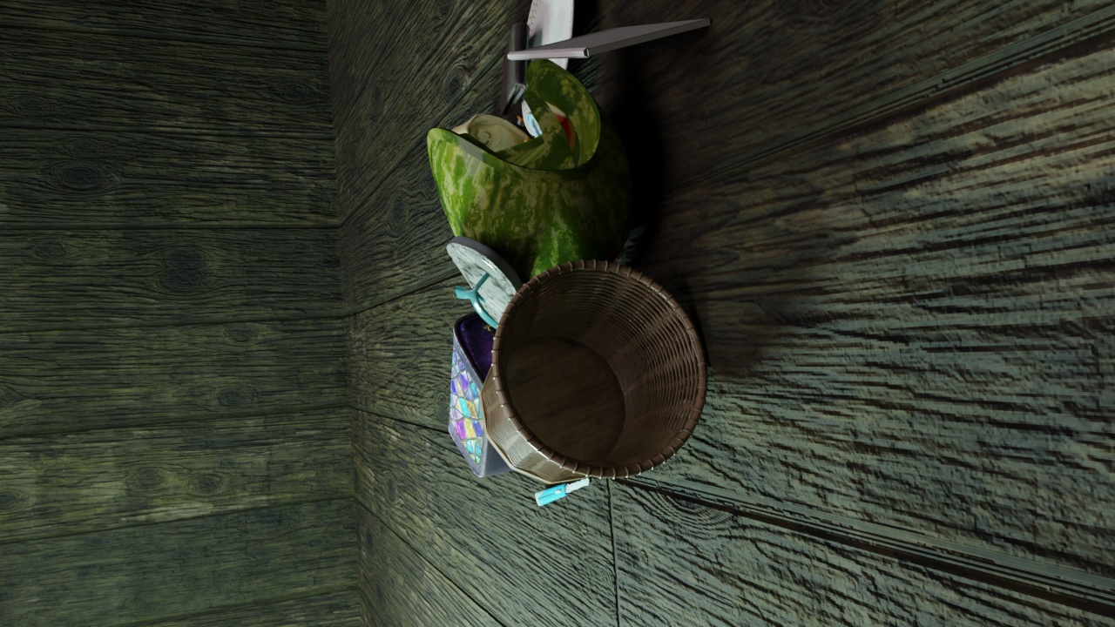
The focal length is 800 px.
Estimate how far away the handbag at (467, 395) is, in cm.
124.5
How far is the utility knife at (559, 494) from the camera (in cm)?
118.0
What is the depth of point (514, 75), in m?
1.194
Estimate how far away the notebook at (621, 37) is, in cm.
87.0
